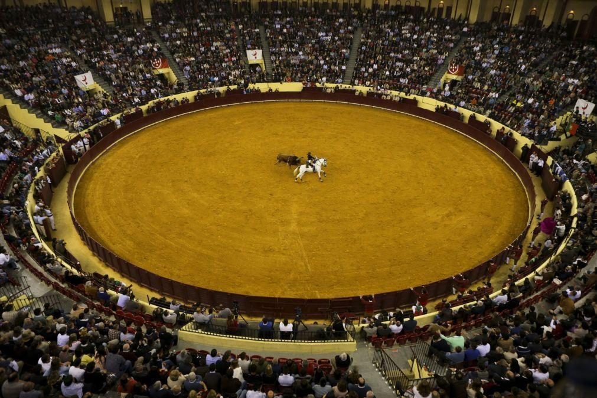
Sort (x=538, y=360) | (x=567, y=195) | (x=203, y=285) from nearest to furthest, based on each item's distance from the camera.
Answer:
(x=538, y=360)
(x=203, y=285)
(x=567, y=195)

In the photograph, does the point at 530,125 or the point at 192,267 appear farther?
the point at 530,125

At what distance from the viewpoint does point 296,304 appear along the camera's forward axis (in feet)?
57.8

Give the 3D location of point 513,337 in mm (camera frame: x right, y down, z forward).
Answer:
(6379, 4109, 13586)

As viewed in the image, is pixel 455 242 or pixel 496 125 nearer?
pixel 455 242

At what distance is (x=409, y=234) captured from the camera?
23156 mm

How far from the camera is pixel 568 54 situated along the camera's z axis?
127 ft

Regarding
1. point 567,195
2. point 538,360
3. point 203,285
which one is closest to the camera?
point 538,360

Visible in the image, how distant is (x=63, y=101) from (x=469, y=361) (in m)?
34.0

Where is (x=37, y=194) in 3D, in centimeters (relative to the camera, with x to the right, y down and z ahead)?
(-1403, -24, 2461)

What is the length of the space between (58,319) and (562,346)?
14.4 m

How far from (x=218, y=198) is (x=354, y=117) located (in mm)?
17657

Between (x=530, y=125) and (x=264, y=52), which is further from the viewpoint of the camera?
(x=264, y=52)

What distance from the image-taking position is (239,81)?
4394 cm

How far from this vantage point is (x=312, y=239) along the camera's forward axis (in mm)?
22781

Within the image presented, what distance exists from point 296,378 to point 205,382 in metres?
2.35

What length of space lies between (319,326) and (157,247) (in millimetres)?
9929

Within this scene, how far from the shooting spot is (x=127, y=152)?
32625 millimetres

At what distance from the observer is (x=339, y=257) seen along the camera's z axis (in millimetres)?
21562

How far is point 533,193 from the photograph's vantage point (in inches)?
1050

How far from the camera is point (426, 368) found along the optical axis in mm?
13391

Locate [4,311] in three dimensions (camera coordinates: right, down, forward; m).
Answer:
(-9.21, 3.52, 14.34)

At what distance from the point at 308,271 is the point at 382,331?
20.5 feet
